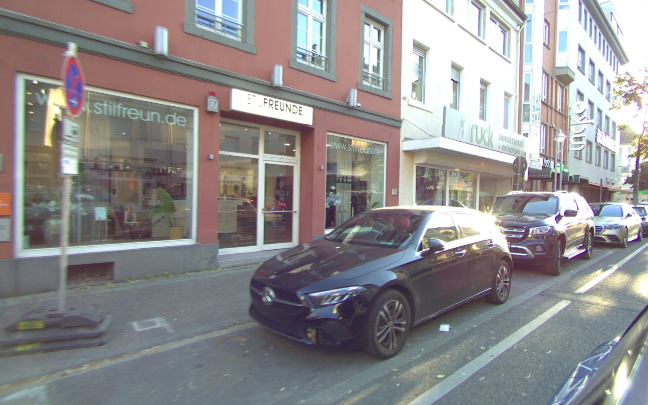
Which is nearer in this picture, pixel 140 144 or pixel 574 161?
pixel 140 144

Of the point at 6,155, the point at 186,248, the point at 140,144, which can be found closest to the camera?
the point at 6,155

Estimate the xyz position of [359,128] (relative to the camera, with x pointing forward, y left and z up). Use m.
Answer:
(9.14, -1.10, 1.85)

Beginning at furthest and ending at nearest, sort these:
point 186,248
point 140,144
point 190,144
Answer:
point 140,144 > point 190,144 > point 186,248

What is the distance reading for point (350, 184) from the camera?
407 inches

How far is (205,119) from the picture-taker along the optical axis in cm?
639

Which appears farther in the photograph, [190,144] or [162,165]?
[162,165]

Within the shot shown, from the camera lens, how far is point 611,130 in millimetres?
31019

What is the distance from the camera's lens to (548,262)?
698 centimetres

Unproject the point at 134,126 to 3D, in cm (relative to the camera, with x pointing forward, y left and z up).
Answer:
(834, 461, 173)

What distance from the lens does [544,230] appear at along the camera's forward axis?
6831 millimetres

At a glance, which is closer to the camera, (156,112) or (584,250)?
(156,112)

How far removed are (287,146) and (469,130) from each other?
5909mm

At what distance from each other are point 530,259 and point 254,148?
29.0ft

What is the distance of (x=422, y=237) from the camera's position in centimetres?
395

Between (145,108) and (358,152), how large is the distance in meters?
6.71

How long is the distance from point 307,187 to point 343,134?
5.61 ft

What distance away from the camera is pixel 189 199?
669cm

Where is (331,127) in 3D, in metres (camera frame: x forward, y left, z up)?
(8.48, -0.29, 1.74)

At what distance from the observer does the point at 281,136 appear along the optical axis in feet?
30.7

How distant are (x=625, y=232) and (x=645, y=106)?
1450cm

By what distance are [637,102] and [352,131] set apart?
876 inches

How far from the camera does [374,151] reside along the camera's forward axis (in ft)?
34.0
